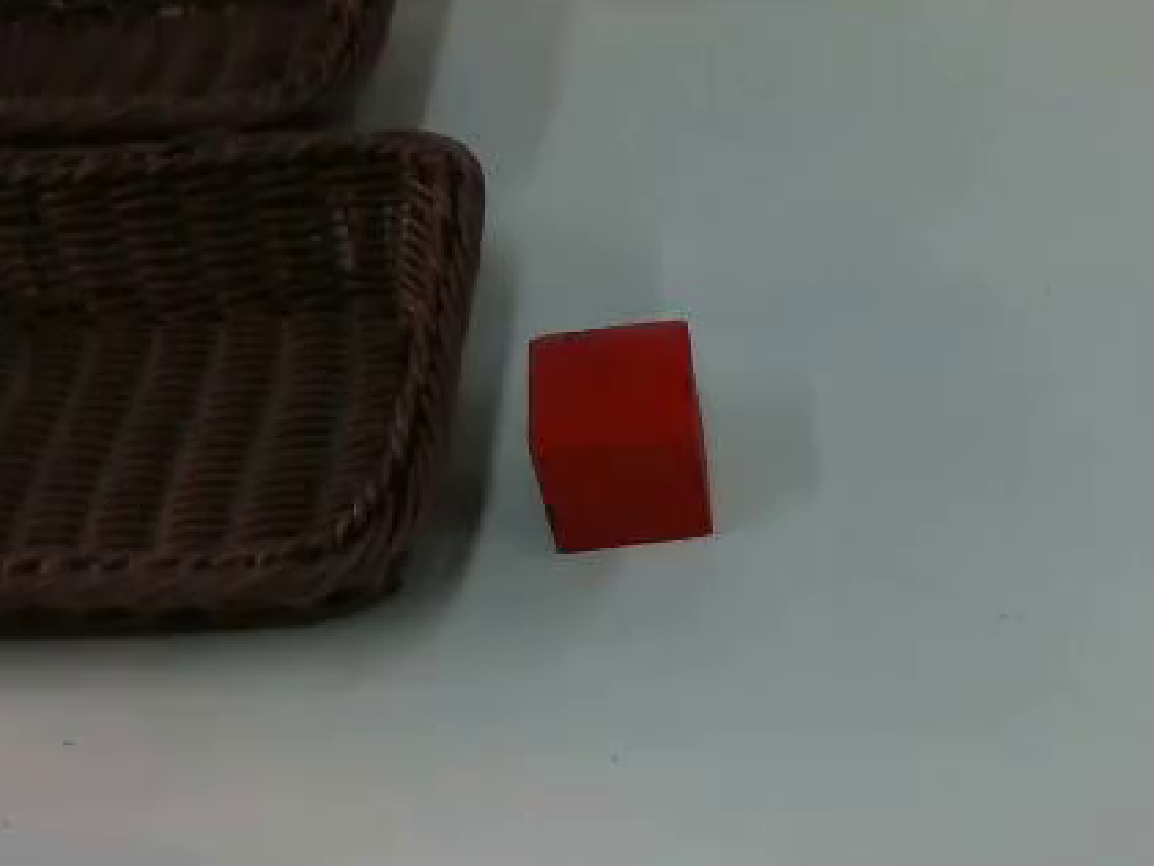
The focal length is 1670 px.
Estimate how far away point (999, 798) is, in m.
0.453
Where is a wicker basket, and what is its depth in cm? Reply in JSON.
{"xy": [212, 330], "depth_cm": 57.5}
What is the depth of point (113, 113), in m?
0.564
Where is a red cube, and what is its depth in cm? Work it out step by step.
Pixel: (615, 423)
Edge pixels: (603, 331), (629, 543)
Size in pixels = sqrt((629 - 603)**2 + (543 - 331)**2) = 214 px
True size ~ 6.5 cm
Depth = focal length * true size / size in pixels = 1670 * 6.5 / 214 = 50.7 cm
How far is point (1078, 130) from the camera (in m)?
0.641
